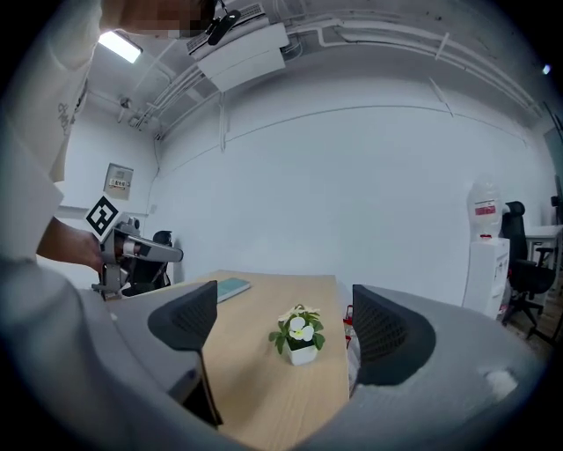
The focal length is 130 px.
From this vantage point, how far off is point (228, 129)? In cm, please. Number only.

130.1

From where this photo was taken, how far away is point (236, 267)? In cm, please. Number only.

113.9

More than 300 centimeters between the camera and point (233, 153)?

no

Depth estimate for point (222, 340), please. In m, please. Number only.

0.304

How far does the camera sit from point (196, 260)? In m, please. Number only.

1.339

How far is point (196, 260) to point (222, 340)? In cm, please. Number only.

130.0

